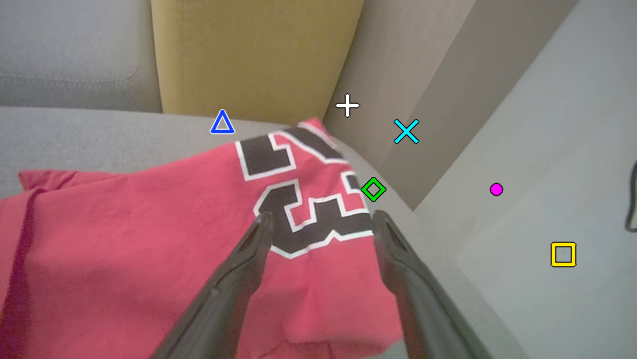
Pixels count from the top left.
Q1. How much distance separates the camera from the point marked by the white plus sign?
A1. About 496 millimetres

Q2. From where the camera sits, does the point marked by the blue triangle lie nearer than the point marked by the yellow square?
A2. Yes

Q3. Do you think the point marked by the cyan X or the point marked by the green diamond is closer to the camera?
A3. The point marked by the green diamond

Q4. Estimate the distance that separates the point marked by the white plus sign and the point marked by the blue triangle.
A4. About 262 millimetres

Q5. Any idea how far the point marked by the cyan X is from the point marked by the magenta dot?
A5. About 262 millimetres

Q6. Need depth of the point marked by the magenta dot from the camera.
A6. About 511 millimetres

